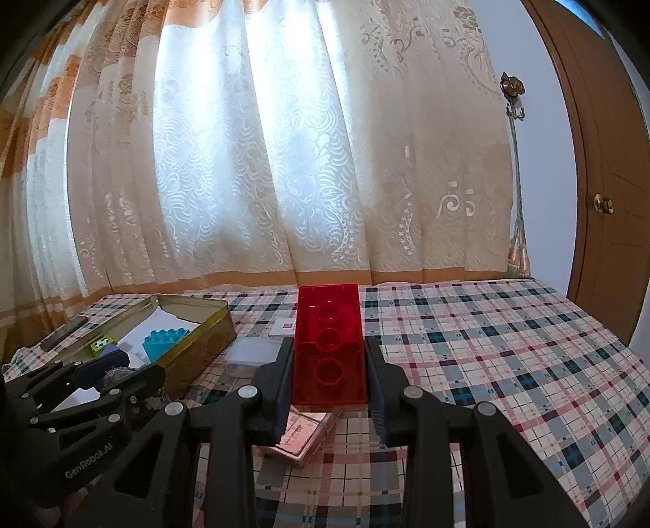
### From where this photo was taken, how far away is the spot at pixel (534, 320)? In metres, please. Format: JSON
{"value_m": 0.287}

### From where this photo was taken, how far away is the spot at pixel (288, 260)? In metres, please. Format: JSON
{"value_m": 0.487}

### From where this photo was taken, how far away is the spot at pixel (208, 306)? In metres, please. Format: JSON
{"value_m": 0.352}

